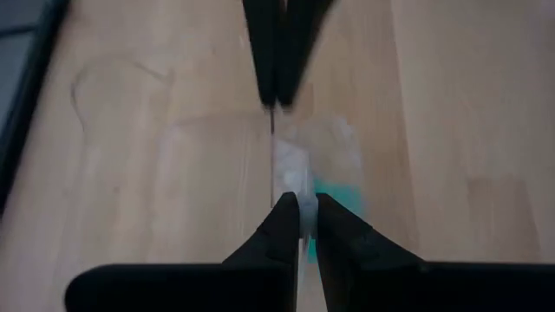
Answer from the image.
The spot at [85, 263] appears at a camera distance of 30.4 centimeters.
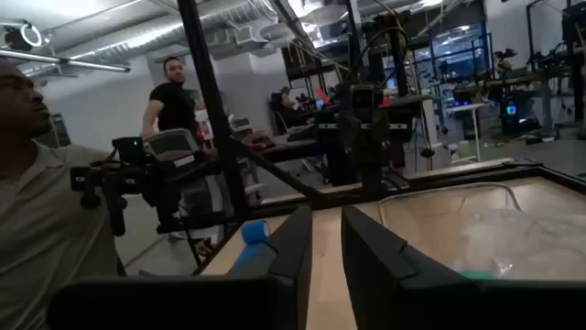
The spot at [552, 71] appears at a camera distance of 388.0 centimeters.
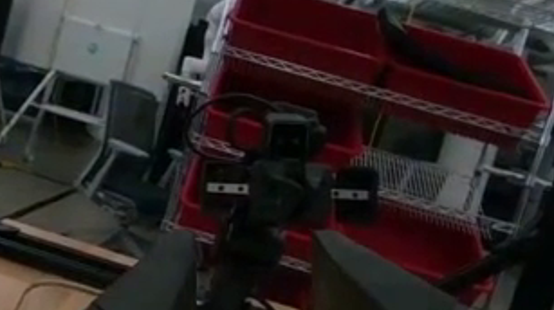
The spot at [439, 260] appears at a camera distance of 240.6 centimeters.
